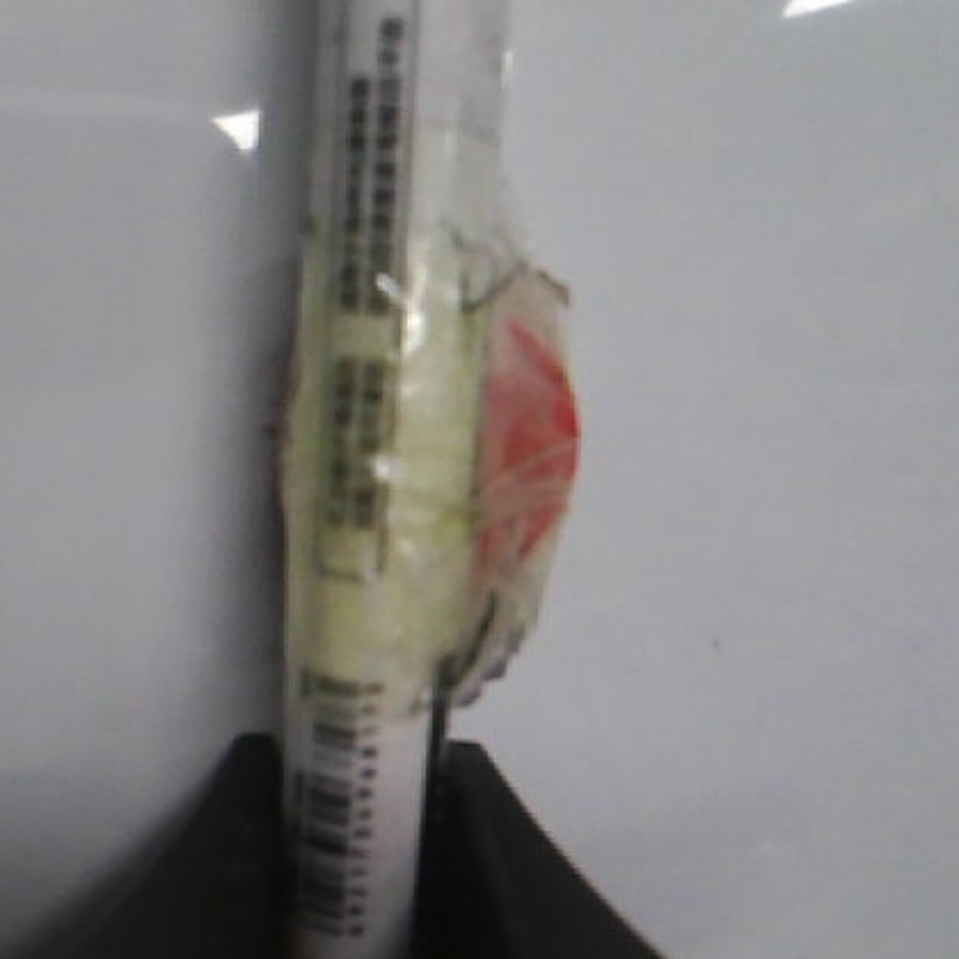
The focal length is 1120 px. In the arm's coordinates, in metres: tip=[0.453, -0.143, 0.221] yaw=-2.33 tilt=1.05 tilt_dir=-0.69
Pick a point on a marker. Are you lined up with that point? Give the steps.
Marker: at (365, 458)
Where the gripper would land if it went straight down: (349, 823)
Gap right in the picture ≈ 0.005 m
Gap up in the picture ≈ 0.006 m
Picture right, in the arm's axes = (cos(yaw), sin(yaw)) = (cos(-2.33), sin(-2.33)) = (-0.688, -0.725)
Picture up, in the arm's axes = (-sin(yaw), cos(yaw)) = (0.725, -0.688)
Move = gap right × picture right + gap up × picture up = 0.005 × (-0.688, -0.725) + 0.006 × (0.725, -0.688) = (0.001, -0.008) m
Goal = tip + move = (0.453, -0.143) + (0.001, -0.008) = (0.454, -0.151) m
Distance to move = √(0.001² + (-0.008)²) = 0.008 m
Lined up (within 0.02 m)? 0.008 < 0.02, so yes
